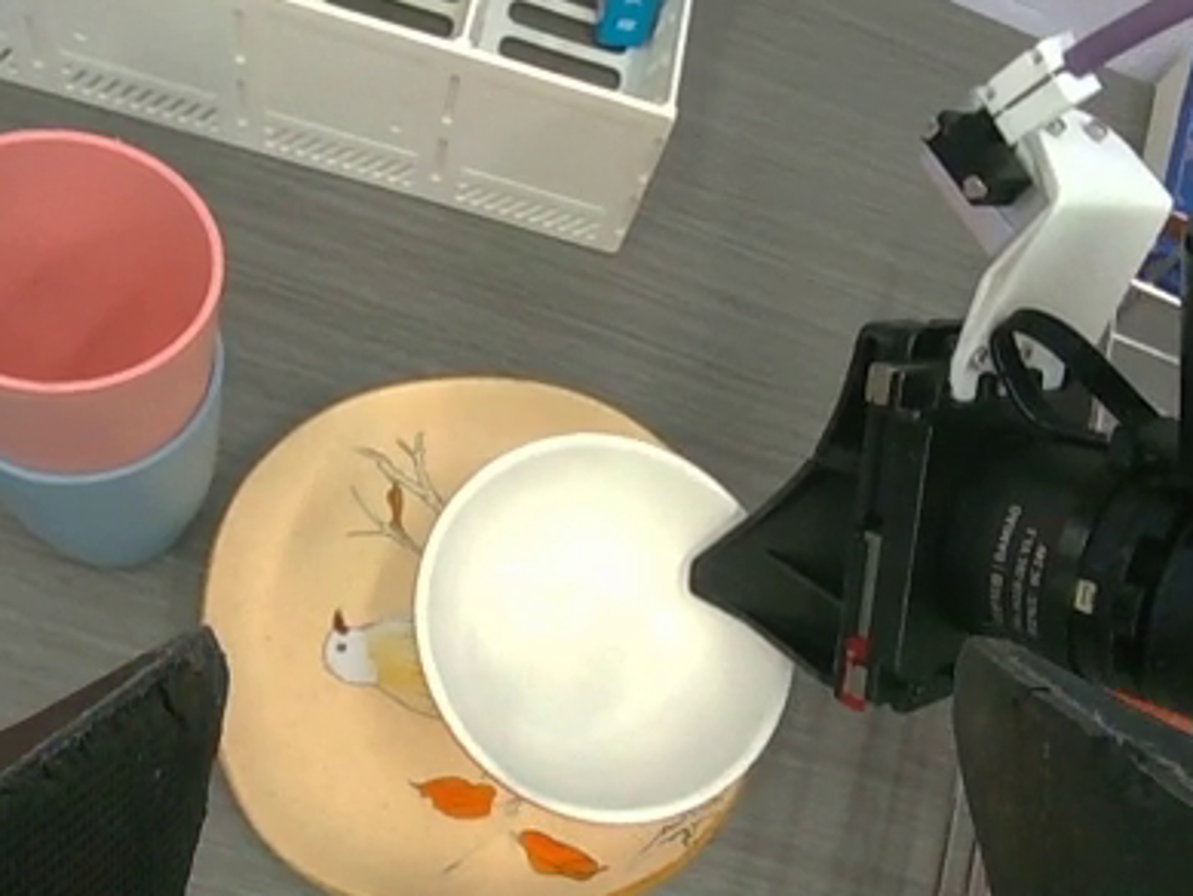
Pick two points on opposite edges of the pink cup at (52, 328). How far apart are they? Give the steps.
Real size ≈ 8.8 cm
Opposite edges: (52, 130), (52, 471)
Size in the image = 471 − 130 = 341 px
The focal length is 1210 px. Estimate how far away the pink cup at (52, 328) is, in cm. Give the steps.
Depth = focal length × real size ÷ size in the image = 1210 × 8.8 ÷ 341 = 31.2 cm
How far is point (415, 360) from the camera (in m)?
0.480
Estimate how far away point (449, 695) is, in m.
0.339
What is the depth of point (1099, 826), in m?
0.109
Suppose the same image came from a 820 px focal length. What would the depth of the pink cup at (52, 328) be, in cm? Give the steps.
Depth = focal length × real size ÷ size in the image = 820 × 8.8 ÷ 341 = 21.2 cm
